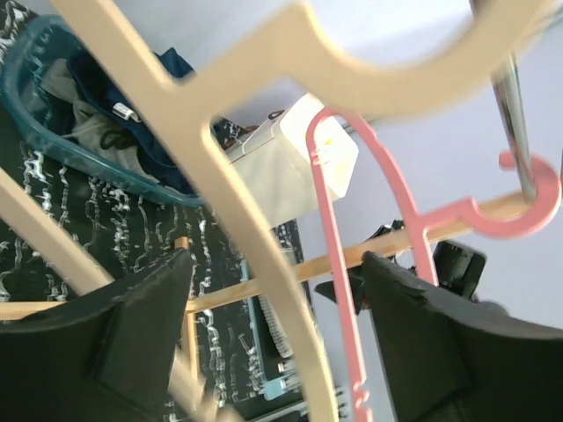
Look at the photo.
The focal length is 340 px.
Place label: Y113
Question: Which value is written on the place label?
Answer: The place label says Y113.

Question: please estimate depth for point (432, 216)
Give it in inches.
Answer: ~13.0 inches.

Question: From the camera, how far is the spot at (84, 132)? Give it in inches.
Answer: ~20.6 inches.

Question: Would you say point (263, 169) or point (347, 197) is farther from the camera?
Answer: Point (347, 197).

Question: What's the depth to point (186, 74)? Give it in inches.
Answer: ~23.4 inches.

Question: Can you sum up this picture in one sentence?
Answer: A wrist or gripper camera view shows beige and pink plastic hangers close up around a light wooden rod, with a teal basket of dark and grey fabric and a white box-like object behind them.

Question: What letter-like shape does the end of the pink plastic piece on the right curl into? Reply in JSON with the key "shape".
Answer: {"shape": "hook"}

